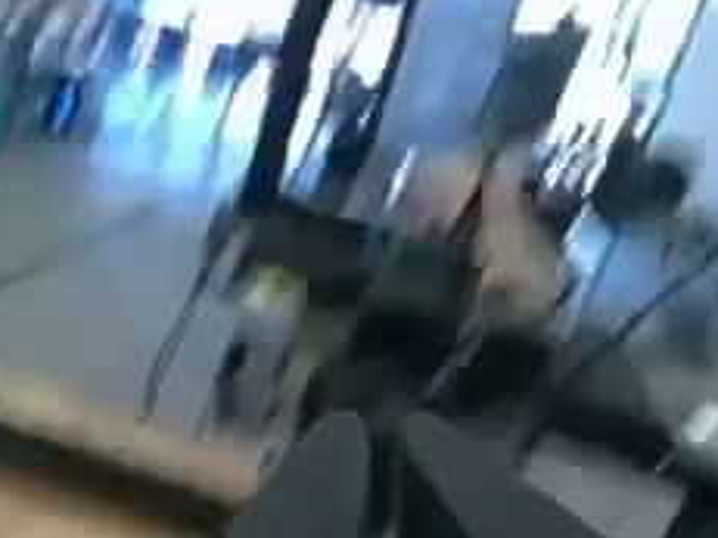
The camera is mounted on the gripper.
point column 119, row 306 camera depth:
3774mm
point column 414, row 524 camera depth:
93mm
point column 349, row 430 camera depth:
102mm
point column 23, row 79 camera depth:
4472mm
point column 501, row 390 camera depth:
1188mm
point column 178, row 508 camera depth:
785mm
